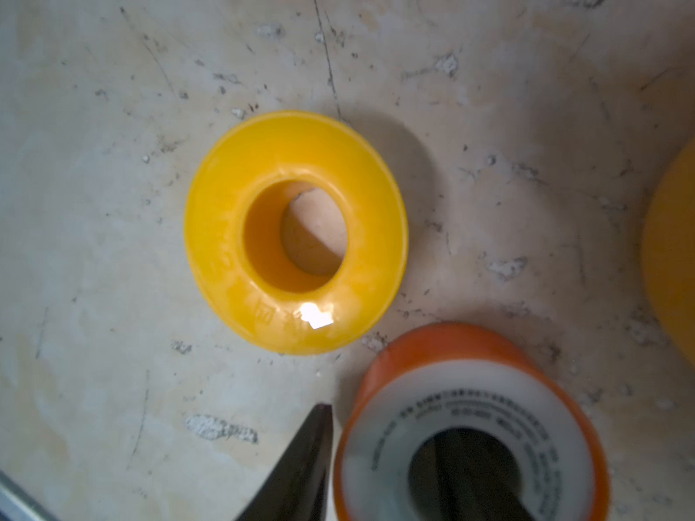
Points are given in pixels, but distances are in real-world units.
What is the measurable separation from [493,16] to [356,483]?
12.6 centimetres

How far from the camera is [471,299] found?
9.0 cm

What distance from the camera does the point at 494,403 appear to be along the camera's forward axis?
0.068 meters

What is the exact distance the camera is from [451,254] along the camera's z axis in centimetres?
9.0

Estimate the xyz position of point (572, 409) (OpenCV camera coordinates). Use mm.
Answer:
(54, 33, 66)

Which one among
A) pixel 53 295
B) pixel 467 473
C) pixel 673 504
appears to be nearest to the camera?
pixel 467 473

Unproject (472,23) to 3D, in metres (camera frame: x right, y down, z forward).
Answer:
(0.037, -0.065, 0.082)

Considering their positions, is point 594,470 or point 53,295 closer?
point 594,470

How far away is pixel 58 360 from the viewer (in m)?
0.119

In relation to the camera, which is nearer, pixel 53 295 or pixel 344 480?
pixel 344 480

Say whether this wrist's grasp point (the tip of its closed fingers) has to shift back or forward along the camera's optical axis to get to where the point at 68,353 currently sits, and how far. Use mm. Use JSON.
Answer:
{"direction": "forward", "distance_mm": 23}

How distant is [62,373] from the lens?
0.120 metres

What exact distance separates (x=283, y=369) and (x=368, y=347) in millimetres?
31

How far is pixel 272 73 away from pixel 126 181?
0.061 meters

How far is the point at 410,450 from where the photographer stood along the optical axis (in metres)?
0.072

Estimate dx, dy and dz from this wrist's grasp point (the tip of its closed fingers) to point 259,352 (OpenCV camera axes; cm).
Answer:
(-3.9, -1.9, 0.9)

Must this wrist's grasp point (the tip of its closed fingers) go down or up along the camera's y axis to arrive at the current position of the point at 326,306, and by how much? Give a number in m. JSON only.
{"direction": "up", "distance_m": 0.038}

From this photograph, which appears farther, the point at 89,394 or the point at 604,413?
the point at 89,394

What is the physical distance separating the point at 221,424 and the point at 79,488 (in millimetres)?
66

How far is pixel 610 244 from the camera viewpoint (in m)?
0.082

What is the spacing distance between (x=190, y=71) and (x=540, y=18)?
0.108 meters

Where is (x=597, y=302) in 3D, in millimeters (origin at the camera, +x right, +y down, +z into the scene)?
(77, 12, 84)

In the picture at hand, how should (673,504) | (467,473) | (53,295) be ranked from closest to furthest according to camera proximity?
(467,473)
(673,504)
(53,295)

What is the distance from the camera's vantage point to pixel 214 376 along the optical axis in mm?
109

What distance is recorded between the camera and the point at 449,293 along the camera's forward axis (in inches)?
3.59

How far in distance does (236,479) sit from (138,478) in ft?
0.129

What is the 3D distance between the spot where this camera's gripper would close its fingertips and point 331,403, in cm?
1.5
